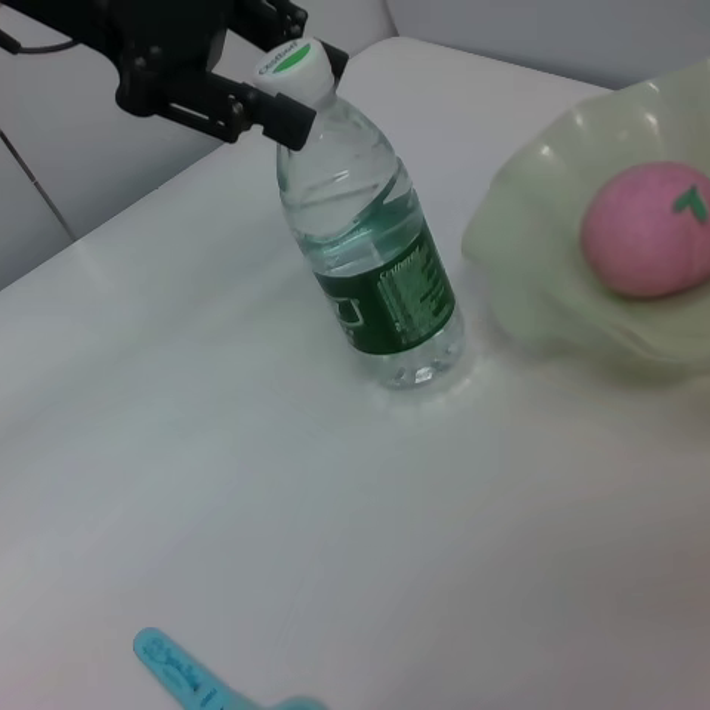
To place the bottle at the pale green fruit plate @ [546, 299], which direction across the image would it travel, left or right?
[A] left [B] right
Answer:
[B]
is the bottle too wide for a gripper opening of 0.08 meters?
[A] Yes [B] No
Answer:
[B]
